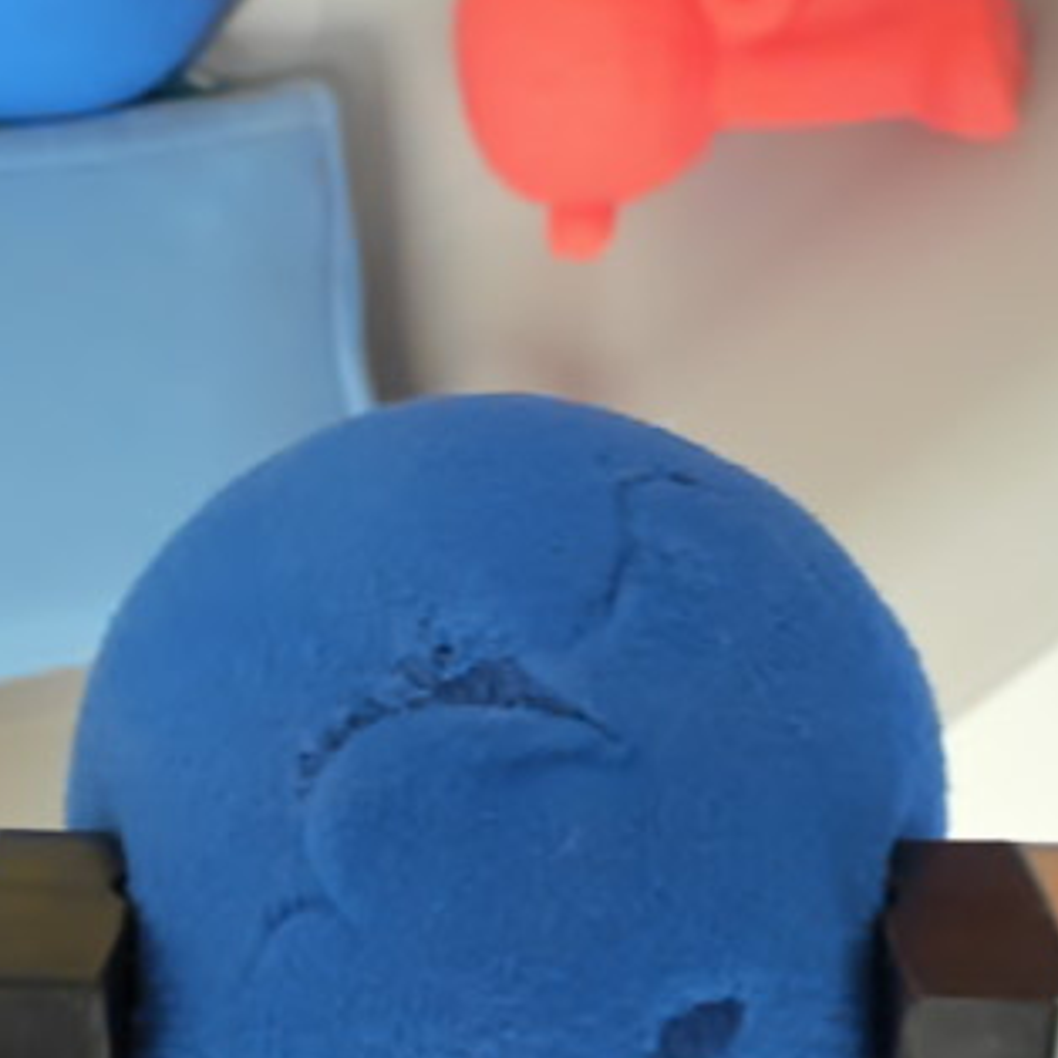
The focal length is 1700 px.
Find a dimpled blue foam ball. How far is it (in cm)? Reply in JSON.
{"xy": [510, 756], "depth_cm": 9.5}
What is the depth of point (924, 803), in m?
0.108
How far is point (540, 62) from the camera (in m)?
0.250
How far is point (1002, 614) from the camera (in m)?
0.241
